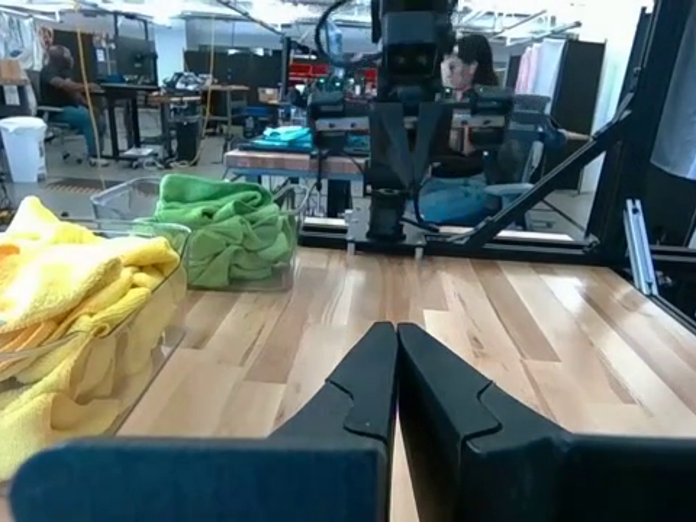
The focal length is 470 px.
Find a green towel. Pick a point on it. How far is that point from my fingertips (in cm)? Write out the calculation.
Where the fingertips would meet: at (400, 347), depth ≈ 11.0 cm
Green towel: at (242, 241), depth ≈ 58.7 cm
Forward = object depth − fingertip depth = 58.7 − 11.0 = 47.7 cm
Right of the fingertips ≈ -15.2 cm
Down from the fingertips ≈ -4.9 cm
Total distance = √(forward² + right² + down²) = √(47.7² + (-15.2)² + (-4.9)²) = 50.3 cm
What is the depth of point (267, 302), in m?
0.572
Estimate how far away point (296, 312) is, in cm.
55.1
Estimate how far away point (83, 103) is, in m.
4.967
